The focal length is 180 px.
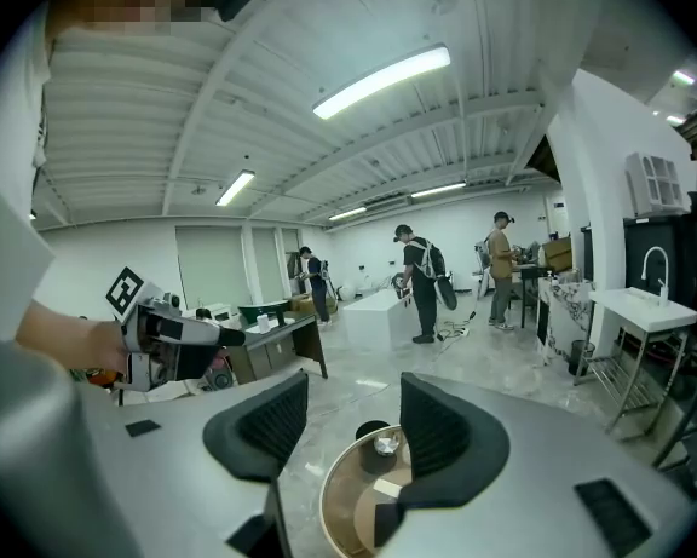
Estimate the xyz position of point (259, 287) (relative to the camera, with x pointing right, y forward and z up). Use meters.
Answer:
(-2.234, 4.369, -0.206)

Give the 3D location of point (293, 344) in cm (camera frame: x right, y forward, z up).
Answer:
(-66.4, 208.6, -78.1)

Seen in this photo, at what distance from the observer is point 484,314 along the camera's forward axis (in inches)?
111.86

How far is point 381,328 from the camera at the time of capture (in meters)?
2.286

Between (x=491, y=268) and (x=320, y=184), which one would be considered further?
(x=320, y=184)

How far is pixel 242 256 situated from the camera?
4215 mm

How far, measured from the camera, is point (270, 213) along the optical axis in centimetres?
455.3

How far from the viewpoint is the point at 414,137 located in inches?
89.29

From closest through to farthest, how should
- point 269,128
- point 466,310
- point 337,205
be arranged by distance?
point 269,128 → point 466,310 → point 337,205

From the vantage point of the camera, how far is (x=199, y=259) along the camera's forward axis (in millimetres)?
3338

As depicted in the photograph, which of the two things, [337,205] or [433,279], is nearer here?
[433,279]

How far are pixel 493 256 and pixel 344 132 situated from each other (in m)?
2.590

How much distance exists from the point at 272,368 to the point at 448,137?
3972mm

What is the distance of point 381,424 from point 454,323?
94.51 inches

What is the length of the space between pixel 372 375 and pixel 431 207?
4.710 m

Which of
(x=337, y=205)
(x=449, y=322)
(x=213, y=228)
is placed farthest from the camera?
(x=337, y=205)

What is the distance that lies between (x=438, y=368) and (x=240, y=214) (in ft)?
15.559

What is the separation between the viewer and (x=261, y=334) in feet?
4.469

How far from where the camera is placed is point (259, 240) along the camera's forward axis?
181.54 inches

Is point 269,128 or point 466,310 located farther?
point 466,310

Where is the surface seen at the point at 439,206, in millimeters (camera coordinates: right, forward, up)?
(2526, 4593, 2039)

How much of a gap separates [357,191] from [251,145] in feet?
9.149

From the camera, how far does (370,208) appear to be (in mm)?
5074
